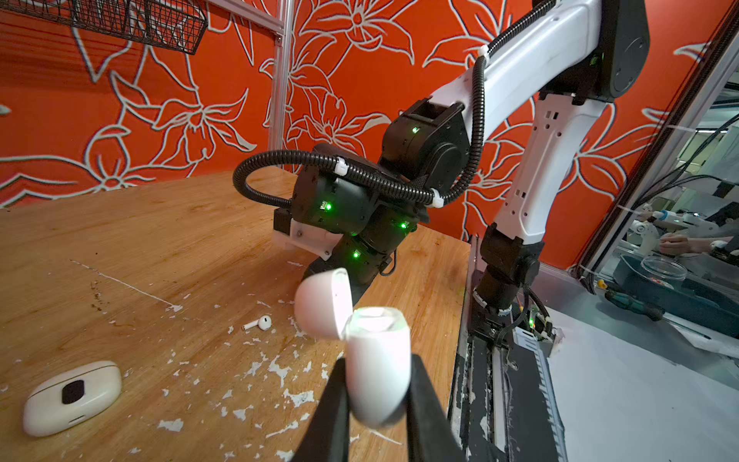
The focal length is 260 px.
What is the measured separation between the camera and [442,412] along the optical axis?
70 millimetres

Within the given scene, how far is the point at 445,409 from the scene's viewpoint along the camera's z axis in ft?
0.972

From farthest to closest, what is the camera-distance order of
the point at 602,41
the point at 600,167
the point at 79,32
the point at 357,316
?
the point at 600,167, the point at 79,32, the point at 602,41, the point at 357,316

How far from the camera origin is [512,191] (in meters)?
0.400

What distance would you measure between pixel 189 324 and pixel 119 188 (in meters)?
0.458

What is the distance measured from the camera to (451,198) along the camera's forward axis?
0.823 ft

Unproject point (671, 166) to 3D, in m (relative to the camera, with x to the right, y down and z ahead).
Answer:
(0.643, -0.112, 0.561)

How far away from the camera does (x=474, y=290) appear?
0.502 meters

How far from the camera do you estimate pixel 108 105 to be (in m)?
0.506

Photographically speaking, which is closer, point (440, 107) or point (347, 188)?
point (347, 188)

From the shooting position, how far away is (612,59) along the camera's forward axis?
27.2 cm

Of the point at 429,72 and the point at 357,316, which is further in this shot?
the point at 429,72

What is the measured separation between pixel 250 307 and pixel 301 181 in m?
0.215

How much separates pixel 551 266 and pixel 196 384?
32.06 inches

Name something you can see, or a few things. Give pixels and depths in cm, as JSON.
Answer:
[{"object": "white charging case", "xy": [377, 372], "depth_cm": 7.2}]

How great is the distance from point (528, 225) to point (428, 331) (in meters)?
0.211

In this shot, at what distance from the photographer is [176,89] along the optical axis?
0.603 meters

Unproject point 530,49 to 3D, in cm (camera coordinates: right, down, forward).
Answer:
(14.9, -15.5, 24.9)
